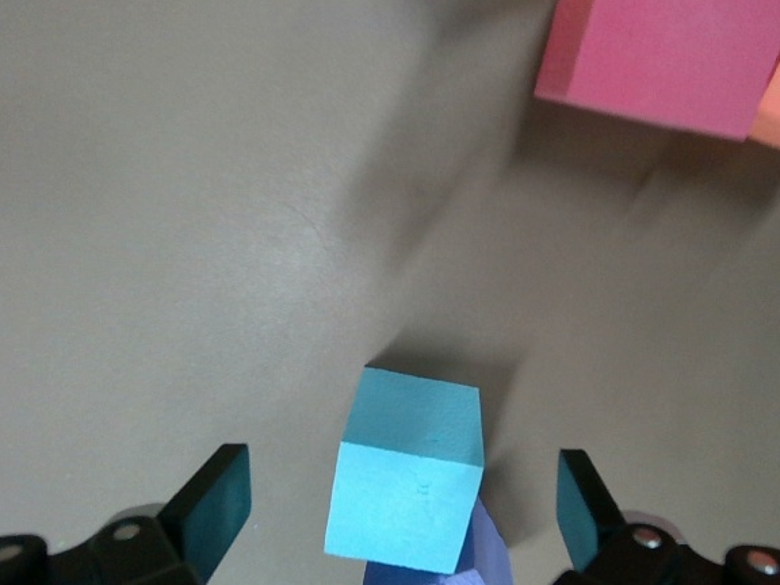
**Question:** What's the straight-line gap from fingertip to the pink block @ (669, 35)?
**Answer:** 15.6 centimetres

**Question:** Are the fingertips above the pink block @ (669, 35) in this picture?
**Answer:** no

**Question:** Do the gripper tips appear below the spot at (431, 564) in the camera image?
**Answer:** no

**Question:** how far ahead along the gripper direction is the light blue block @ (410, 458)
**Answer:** 4.2 centimetres

